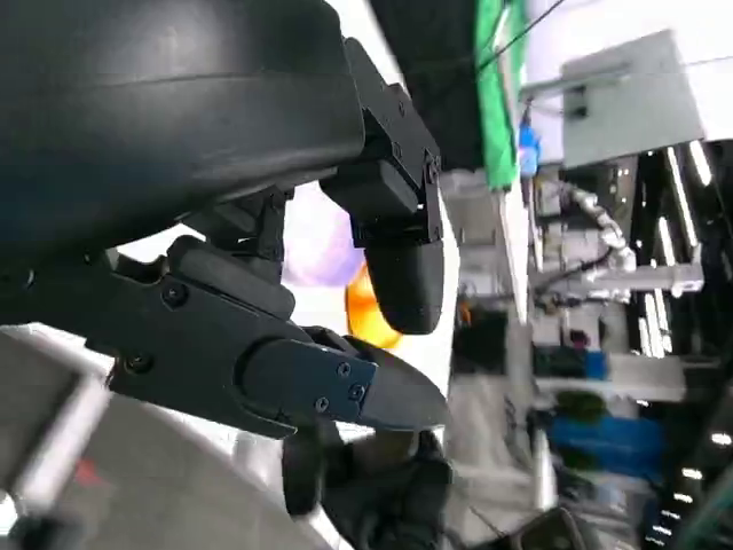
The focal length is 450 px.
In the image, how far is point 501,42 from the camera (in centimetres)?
99.0

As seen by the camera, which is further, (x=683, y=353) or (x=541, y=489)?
(x=683, y=353)

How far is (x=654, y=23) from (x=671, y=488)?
412.7 centimetres

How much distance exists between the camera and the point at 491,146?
104.7 centimetres

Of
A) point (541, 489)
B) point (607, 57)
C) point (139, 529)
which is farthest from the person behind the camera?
point (541, 489)

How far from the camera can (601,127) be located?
1.485 meters

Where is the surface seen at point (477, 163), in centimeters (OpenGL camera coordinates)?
(25.9, 28.3, -112.1)

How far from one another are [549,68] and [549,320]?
324.4cm

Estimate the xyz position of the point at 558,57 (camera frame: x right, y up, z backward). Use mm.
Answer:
(914, 1081, -2200)

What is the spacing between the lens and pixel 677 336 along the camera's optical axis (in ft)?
14.356

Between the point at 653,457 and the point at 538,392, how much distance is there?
3.872ft

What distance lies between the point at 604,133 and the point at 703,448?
402.7 centimetres

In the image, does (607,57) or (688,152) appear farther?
(688,152)

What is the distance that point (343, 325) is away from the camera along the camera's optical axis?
0.440 m

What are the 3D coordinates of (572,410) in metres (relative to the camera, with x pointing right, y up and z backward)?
(2.085, -1.408, -4.689)

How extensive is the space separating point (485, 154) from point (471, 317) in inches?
81.28

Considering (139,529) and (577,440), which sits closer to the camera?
(139,529)

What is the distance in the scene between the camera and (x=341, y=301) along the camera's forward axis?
440 millimetres

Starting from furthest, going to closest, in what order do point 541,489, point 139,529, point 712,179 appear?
1. point 712,179
2. point 541,489
3. point 139,529

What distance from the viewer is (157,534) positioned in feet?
3.231

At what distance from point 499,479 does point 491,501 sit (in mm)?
164

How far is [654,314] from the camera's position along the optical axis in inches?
176.69

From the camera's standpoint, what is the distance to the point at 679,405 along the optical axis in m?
4.282
